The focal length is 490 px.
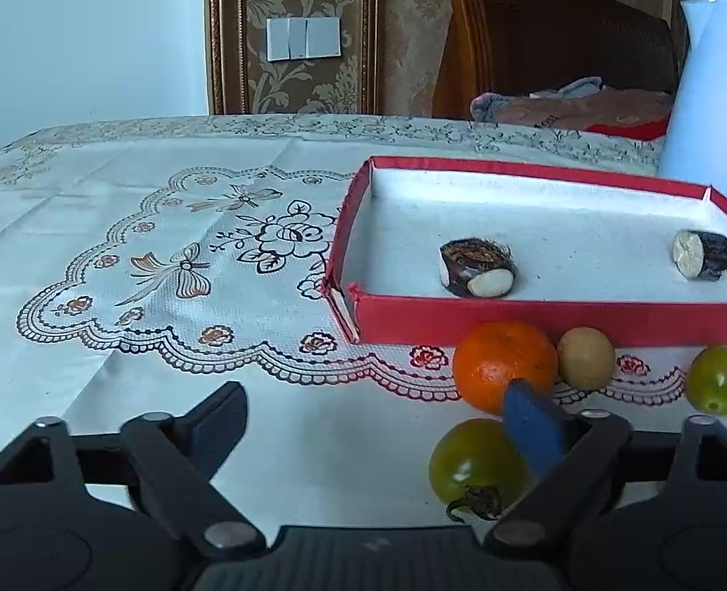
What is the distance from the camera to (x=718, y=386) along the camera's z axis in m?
0.179

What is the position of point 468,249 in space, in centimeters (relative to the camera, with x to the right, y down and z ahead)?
(5.8, -2.5, 26.8)

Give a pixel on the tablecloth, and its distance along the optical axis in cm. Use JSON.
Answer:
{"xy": [118, 241], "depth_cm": 32.9}

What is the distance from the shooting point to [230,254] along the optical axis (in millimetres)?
313

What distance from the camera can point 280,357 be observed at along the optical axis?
0.231 meters

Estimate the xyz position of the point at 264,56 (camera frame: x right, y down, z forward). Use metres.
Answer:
(-0.202, -0.479, 0.902)

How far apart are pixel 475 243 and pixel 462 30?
107.5 cm

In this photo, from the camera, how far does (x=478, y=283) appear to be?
0.846 feet

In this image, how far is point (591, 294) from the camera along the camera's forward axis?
0.278 meters

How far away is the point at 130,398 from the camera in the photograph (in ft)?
0.660

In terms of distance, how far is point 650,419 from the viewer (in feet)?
0.628

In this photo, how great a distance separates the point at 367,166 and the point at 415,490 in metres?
0.257

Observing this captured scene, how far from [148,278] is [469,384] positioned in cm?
20.6

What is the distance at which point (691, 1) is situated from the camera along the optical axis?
337 millimetres

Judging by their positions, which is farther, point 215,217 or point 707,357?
point 215,217

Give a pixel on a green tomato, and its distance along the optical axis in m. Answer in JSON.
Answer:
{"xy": [477, 462], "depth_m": 0.147}

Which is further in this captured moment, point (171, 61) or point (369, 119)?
point (171, 61)

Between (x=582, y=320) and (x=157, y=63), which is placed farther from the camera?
(x=157, y=63)

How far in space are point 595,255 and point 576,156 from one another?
0.900 ft
